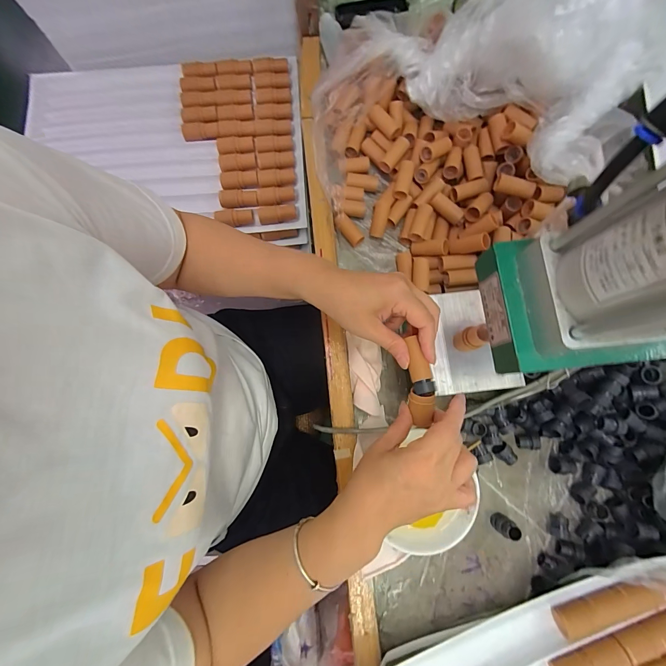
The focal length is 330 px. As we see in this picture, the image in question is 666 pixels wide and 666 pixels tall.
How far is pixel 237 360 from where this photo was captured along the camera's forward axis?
41.5cm

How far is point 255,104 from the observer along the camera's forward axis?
53.6 centimetres

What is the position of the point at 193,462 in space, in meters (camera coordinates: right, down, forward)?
(-0.107, 0.100, 0.257)

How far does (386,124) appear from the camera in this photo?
1.557 ft

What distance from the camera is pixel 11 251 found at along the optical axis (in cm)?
17.7

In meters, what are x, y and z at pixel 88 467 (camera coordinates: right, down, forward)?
(-0.141, 0.077, 0.192)

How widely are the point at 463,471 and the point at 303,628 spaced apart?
57.6cm

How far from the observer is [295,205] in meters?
0.517

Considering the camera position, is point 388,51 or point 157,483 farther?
point 388,51

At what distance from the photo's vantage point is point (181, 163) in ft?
1.733

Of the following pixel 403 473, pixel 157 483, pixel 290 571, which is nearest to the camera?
pixel 157 483

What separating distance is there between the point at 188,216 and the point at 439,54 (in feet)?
1.214

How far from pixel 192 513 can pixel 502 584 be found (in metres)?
0.380

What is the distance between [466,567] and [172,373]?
0.404m

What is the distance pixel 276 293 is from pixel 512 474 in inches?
14.33

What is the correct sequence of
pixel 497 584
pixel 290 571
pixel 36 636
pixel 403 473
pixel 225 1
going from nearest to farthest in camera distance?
1. pixel 36 636
2. pixel 403 473
3. pixel 290 571
4. pixel 497 584
5. pixel 225 1

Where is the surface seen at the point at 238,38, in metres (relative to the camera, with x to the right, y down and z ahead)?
(-0.161, -0.505, 0.571)

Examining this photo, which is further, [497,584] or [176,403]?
[497,584]

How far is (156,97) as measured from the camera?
0.558 meters

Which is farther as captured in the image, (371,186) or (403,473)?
(371,186)

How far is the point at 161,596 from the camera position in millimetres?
217

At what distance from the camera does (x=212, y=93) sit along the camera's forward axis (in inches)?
21.05

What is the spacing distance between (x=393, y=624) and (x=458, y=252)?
45.7 centimetres
